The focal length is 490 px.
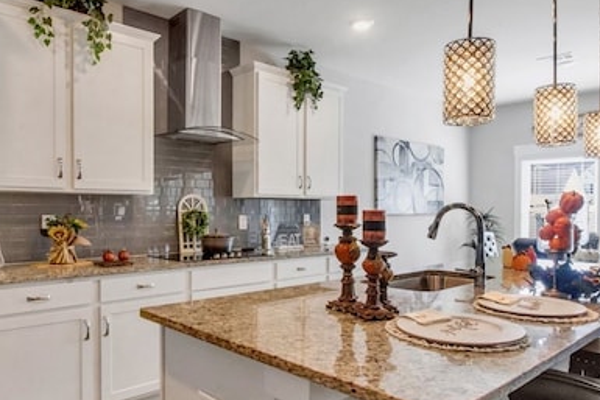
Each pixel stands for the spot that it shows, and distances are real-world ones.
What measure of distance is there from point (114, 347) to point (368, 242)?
1.99m

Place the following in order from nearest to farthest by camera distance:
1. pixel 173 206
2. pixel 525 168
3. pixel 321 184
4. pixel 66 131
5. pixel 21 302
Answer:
pixel 21 302 < pixel 66 131 < pixel 173 206 < pixel 321 184 < pixel 525 168

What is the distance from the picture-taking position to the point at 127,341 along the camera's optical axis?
287 centimetres

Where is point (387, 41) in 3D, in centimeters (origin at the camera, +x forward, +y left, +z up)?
(428, -74, 135)

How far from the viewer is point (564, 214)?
202 cm

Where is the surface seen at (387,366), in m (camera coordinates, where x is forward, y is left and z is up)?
(1.10, -0.19, -0.38)

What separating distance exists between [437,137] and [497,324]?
214 inches

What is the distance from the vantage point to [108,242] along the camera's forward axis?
3.38 metres

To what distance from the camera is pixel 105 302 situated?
109 inches

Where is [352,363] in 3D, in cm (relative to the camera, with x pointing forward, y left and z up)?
(110, -12, -37)

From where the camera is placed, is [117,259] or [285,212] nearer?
[117,259]

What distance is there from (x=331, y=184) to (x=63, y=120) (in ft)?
7.90

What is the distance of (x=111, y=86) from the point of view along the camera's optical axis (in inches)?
123

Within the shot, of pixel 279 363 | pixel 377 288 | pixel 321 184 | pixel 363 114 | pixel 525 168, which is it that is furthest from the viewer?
pixel 525 168

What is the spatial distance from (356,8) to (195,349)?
9.30 feet

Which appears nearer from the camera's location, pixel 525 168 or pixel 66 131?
pixel 66 131

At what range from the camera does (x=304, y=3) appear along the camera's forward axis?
3470 mm

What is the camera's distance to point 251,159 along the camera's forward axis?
3.95m

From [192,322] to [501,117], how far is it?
255 inches

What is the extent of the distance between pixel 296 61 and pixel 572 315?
3.18m

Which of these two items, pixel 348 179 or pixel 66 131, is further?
pixel 348 179

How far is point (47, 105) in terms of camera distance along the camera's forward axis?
285 cm

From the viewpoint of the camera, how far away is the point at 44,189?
283 cm
